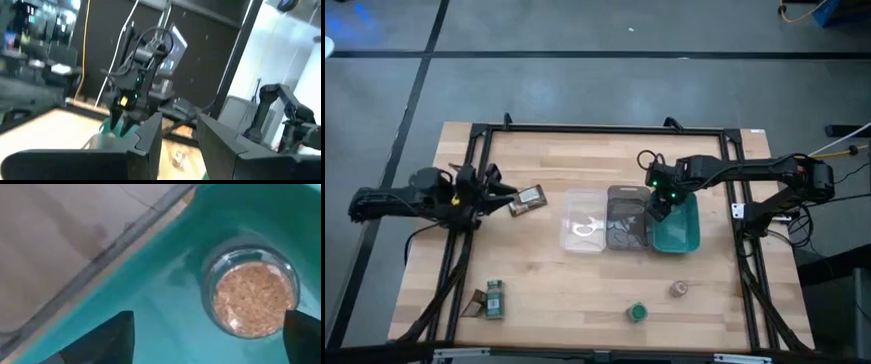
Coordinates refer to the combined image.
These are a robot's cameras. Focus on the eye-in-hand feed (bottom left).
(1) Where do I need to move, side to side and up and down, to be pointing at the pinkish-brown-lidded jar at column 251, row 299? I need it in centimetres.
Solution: 1.6 centimetres right / 0.2 centimetres up
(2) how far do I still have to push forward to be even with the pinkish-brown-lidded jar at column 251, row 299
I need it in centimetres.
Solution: 1.5 centimetres
